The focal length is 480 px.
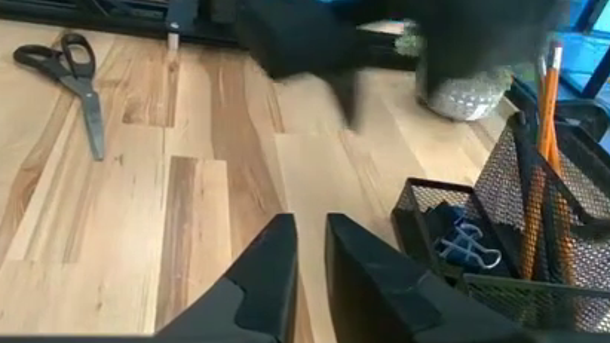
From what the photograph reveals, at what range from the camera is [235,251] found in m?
0.31

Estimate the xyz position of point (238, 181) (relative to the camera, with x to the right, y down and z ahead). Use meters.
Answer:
(-0.051, 0.008, 0.362)

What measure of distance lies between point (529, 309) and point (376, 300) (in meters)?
0.24

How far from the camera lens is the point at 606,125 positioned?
0.56 metres

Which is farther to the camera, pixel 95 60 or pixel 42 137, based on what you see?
pixel 95 60

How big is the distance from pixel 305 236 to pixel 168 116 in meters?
0.17

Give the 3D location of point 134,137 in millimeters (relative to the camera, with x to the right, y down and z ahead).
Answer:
(-137, -27, 376)

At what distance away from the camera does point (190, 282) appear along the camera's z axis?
11.03 inches

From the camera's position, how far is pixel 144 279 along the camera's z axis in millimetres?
273

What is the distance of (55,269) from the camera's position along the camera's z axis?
10.39 inches

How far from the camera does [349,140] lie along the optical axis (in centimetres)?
44.8

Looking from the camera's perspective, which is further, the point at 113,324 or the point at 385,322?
the point at 113,324

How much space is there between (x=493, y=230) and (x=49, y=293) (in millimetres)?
267

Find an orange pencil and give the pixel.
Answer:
(546, 134)

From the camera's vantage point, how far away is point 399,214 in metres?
0.36

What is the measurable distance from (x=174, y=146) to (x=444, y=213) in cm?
20.9

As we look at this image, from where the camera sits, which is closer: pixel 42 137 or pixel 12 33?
pixel 42 137

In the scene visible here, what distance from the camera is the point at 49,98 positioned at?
15.40 inches
